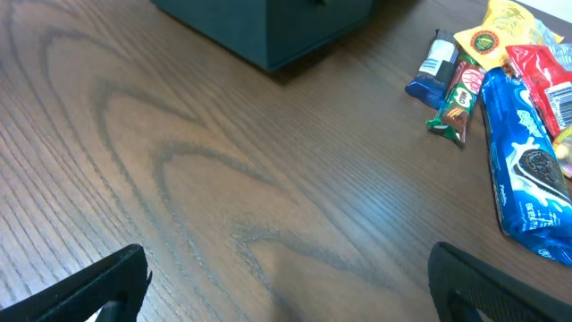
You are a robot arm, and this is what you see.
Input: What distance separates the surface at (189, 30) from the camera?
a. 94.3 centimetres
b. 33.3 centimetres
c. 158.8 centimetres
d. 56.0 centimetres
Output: b
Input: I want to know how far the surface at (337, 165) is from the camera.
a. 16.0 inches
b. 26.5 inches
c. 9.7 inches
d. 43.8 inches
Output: c
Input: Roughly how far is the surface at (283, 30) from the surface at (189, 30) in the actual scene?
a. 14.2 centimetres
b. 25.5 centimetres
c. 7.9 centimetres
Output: a
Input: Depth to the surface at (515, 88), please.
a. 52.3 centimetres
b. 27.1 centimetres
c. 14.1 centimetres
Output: b
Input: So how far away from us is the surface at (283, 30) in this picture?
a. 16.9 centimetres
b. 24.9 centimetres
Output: b
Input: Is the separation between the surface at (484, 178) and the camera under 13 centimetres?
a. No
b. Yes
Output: a
